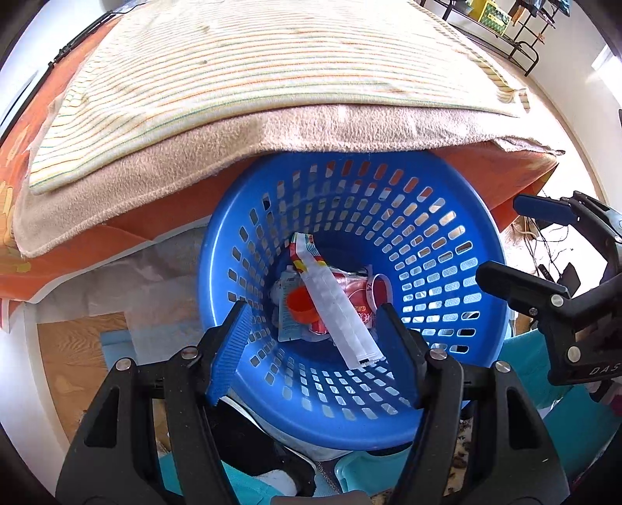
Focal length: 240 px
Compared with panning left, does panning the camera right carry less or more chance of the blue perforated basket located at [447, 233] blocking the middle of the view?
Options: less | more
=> more
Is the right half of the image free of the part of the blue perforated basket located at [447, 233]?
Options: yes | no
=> no
